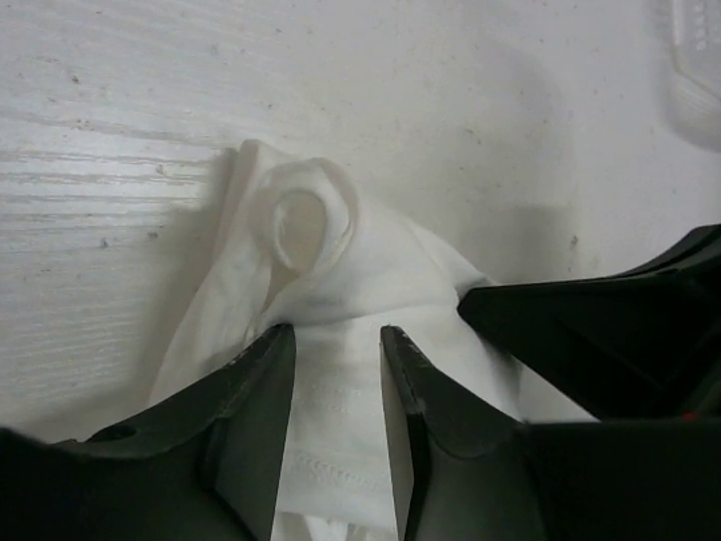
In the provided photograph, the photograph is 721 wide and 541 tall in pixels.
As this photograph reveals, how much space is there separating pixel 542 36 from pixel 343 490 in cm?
27.1

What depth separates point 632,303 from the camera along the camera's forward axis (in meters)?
0.21

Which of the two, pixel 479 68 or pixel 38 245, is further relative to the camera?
pixel 479 68

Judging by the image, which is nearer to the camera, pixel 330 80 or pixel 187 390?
pixel 187 390

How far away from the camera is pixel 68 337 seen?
0.13m

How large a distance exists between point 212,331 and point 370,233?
0.05 meters

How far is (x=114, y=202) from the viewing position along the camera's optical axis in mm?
139

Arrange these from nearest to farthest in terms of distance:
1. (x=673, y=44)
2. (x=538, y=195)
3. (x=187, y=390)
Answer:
1. (x=187, y=390)
2. (x=538, y=195)
3. (x=673, y=44)

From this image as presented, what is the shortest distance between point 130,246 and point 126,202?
0.040ft

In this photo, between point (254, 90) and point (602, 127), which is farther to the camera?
point (602, 127)

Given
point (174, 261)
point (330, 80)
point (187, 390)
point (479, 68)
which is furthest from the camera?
point (479, 68)

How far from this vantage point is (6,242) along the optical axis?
0.398 feet

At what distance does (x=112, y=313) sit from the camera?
0.451ft

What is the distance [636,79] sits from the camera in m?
0.40

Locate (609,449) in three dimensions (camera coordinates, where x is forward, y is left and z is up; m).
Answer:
(0.033, -0.016, -0.011)

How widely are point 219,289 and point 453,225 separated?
13.2cm

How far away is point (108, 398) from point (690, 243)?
0.773ft

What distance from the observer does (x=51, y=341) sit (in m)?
0.13

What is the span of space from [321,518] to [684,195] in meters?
0.46

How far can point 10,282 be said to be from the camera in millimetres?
122

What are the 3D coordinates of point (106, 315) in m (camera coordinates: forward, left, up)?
(0.136, 0.068, -0.012)

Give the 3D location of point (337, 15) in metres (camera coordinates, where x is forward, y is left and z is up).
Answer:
(0.195, 0.009, 0.095)

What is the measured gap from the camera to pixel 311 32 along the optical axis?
0.19 meters
